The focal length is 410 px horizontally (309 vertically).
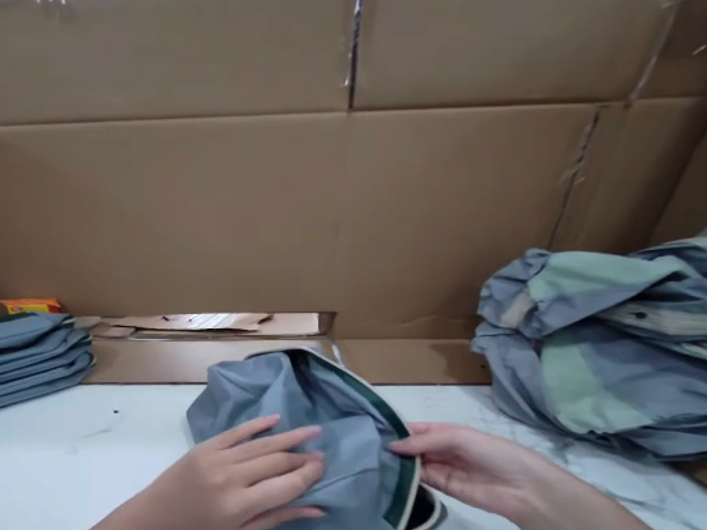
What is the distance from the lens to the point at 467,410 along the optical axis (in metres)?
0.509

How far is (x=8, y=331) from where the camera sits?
0.429m

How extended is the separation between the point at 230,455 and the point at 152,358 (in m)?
0.444

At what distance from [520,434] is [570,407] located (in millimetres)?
62

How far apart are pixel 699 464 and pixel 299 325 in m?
0.523

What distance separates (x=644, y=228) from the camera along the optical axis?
75.8 centimetres

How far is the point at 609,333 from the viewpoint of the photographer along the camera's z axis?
57.0 centimetres

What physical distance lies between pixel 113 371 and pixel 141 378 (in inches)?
2.28

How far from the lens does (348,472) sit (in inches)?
9.29

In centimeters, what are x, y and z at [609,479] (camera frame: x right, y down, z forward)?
(23.4, 26.5, 40.5)

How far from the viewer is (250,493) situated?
0.658 ft

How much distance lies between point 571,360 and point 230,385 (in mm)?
404

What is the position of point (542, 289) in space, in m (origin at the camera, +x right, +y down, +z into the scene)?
(0.212, 0.046, 0.559)

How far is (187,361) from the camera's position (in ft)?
1.951

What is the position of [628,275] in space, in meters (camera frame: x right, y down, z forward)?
(0.266, 0.023, 0.506)

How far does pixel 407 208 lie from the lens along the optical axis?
668mm

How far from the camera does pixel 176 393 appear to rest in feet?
1.605
